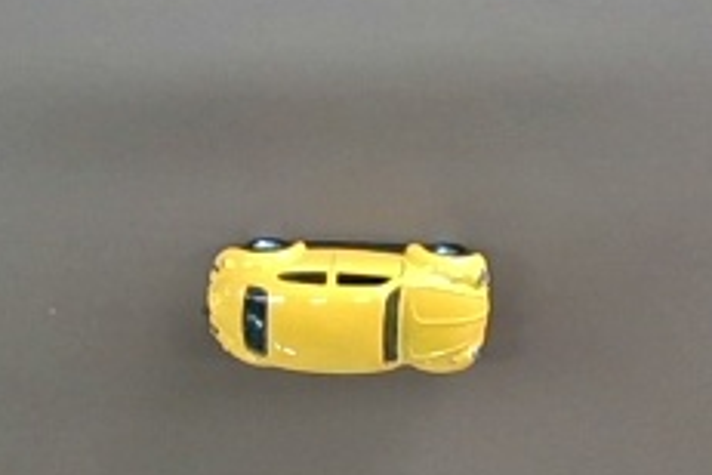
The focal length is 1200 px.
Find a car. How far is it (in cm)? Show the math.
Position in the image: (349, 309)
Endpoints: (204, 302), (487, 315)
Span in pixels = √((487 − 204)² + (315 − 302)²) = 283 px
Physical span ≈ 10.3 cm
Distance = focal length × physical span / span in pixels = 1200 × 10.3 / 283 = 43.7 cm
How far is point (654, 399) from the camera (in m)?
0.482
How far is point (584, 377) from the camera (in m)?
0.478
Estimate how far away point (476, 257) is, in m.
0.442
